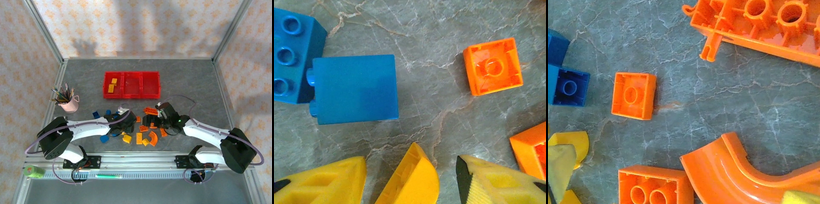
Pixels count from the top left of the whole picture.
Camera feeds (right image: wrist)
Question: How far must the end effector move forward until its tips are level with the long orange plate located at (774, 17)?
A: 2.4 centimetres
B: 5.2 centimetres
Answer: B

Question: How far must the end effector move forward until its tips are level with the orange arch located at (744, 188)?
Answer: 2.3 centimetres

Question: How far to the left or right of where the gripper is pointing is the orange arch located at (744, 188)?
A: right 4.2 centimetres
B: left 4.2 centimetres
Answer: A

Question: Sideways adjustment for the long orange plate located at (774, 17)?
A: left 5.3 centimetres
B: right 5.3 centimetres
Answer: B

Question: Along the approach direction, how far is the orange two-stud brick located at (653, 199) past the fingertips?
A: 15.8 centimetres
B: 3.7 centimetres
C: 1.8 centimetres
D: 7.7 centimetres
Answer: B

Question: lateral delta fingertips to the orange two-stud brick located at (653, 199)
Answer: Left 0.8 centimetres

